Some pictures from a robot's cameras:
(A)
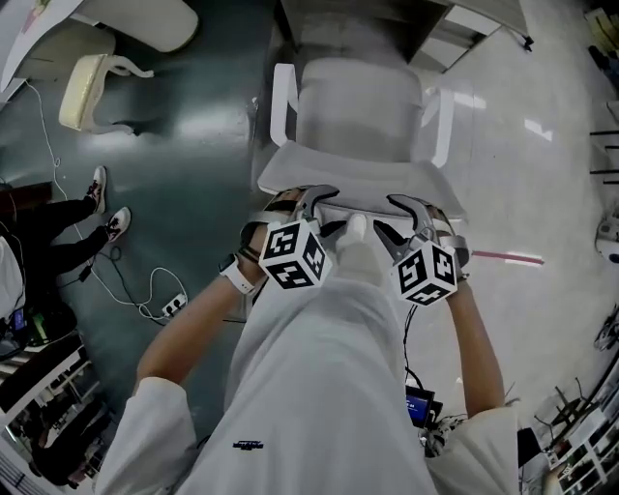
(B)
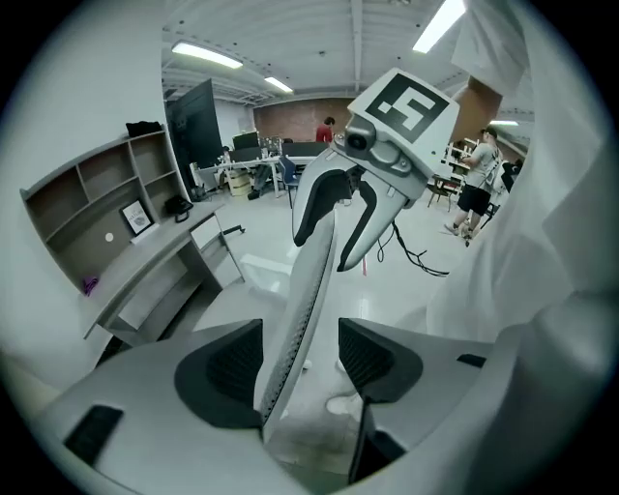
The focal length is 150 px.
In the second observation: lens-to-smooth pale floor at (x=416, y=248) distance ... 1.5 metres
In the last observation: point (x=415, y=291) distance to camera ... 1.1 metres
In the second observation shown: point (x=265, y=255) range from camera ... 1.5 metres
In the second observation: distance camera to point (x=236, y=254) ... 1.6 metres
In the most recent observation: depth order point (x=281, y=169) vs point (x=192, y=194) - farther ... point (x=281, y=169)
